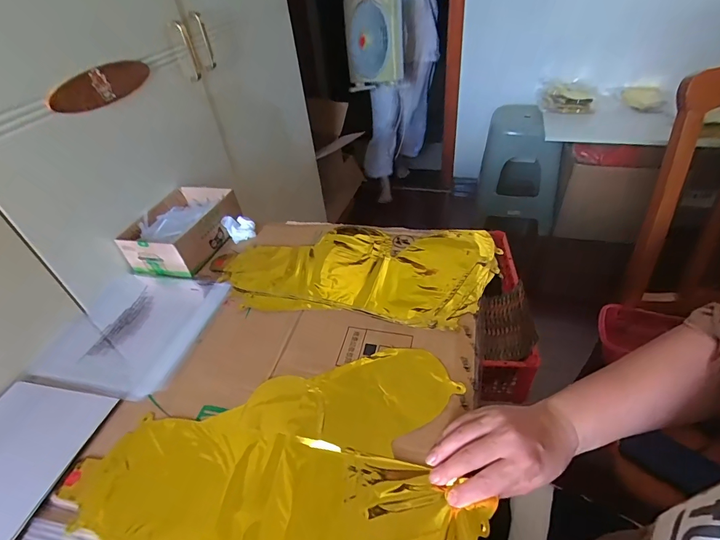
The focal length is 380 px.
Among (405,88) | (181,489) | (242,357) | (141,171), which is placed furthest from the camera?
(405,88)

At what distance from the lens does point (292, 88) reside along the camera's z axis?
1.23m

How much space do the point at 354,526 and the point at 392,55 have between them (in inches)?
66.31

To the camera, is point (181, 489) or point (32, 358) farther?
point (32, 358)

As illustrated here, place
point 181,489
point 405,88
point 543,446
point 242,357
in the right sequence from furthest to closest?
point 405,88, point 242,357, point 181,489, point 543,446

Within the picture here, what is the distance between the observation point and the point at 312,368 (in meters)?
0.48

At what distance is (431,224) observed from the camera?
7.704 feet

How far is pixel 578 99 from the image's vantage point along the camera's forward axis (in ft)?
6.82

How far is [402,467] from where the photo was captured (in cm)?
38.3

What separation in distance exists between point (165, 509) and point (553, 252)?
6.035ft

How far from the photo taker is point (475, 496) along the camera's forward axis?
0.33 metres

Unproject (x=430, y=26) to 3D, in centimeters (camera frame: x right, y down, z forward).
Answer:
(40.1, -137.7, 216.6)

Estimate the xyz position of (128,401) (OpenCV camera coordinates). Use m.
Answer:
(-0.285, 0.163, 0.472)

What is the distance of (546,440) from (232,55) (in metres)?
1.09

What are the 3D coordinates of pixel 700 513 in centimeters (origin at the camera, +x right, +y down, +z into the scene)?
(20.6, 14.8, 22.7)

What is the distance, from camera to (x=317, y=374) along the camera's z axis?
0.48 m

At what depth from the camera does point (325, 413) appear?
0.43 meters

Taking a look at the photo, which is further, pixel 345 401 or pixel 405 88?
pixel 405 88

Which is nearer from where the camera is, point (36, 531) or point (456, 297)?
point (36, 531)

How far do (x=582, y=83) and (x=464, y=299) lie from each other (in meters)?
2.24

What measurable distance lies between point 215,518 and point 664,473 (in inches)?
29.48

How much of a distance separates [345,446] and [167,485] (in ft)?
0.61

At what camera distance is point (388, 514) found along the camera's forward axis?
0.35 m
